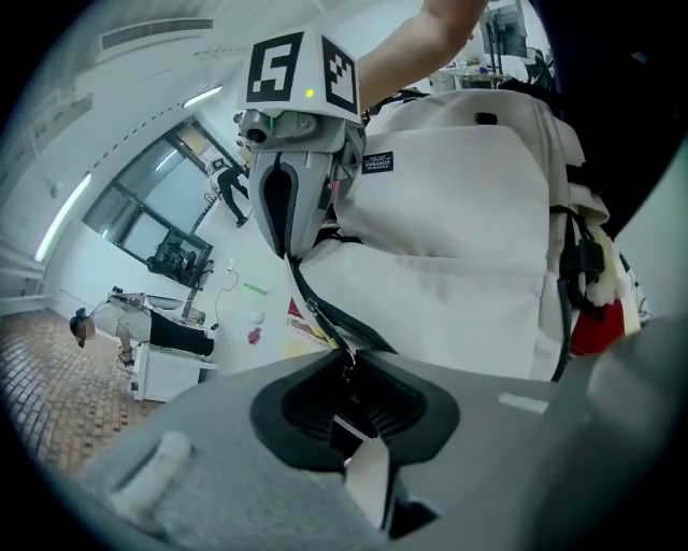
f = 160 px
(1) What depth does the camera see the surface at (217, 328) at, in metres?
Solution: 1.571 metres.
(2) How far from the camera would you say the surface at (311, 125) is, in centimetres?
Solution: 9.1 centimetres.
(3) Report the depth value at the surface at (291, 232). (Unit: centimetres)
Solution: 13.6 centimetres.
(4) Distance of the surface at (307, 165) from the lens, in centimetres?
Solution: 11.3 centimetres.
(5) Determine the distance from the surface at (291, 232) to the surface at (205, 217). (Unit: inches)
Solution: 143.9 inches.
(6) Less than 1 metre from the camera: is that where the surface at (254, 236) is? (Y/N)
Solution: N.
